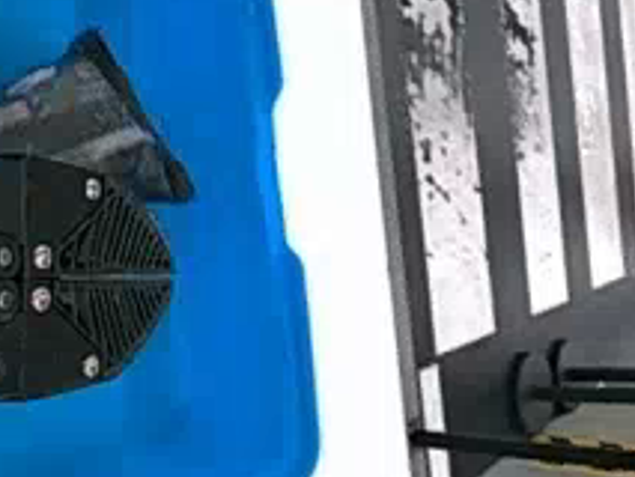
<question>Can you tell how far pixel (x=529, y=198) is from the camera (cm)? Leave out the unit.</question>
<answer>254.9</answer>
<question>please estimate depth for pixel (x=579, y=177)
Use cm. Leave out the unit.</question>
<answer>299.9</answer>
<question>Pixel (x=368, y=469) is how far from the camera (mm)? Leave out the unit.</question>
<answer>472</answer>
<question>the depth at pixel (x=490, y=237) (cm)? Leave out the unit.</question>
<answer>227.0</answer>
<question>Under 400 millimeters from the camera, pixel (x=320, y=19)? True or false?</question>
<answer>false</answer>
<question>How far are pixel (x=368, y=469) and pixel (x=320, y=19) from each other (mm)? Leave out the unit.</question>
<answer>333</answer>
